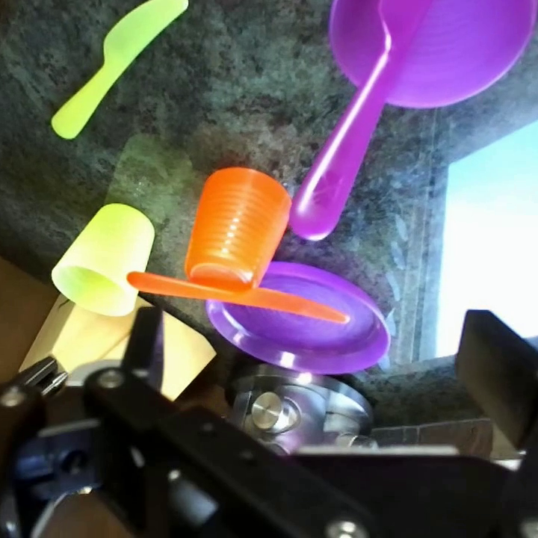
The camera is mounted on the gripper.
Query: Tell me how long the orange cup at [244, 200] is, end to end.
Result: Estimated 9.5 centimeters.
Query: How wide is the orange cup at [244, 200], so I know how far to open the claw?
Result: I'd estimate 6.7 centimeters.
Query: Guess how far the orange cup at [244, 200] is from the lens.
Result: Roughly 41.3 centimeters.
